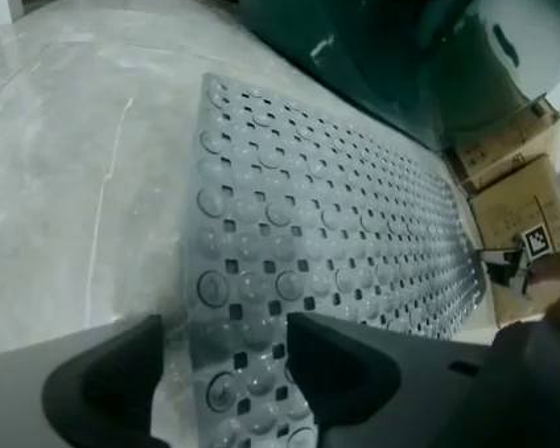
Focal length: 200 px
The estimated depth of point [56, 209] from the camera is 7.4 cm.
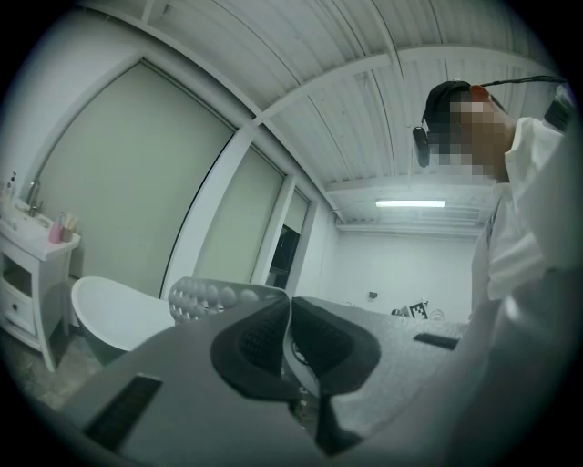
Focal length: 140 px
The estimated depth of point [370, 201] from the camera is 252.4 cm.
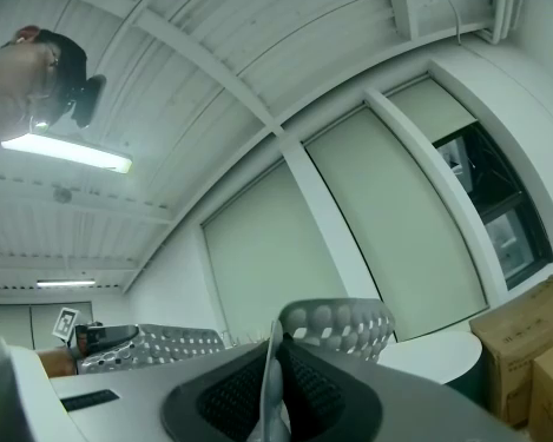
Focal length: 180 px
The estimated depth of point [402, 204] from the camera is 129.0 cm.
